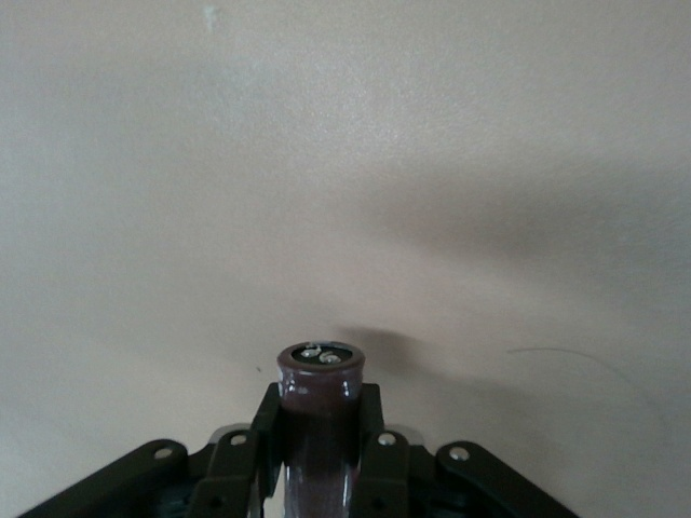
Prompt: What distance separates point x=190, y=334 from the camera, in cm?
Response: I'd estimate 20.5 centimetres.

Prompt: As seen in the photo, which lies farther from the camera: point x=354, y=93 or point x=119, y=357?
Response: Point x=119, y=357.

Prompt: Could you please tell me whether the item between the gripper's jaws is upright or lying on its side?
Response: It appears to be held upright, with its round end facing up.

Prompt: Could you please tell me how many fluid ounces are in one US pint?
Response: 16 US fluid ounces

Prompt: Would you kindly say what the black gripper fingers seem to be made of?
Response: They seem to be made of black plastic or dark-coated metal, with shiny metal screws.

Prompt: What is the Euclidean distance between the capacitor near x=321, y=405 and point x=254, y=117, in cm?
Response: Roughly 11.6 centimetres.

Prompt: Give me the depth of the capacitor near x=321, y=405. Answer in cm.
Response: Approximately 13.8 centimetres.

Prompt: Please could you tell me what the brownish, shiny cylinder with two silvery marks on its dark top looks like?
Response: An electrolytic capacitor, it seems

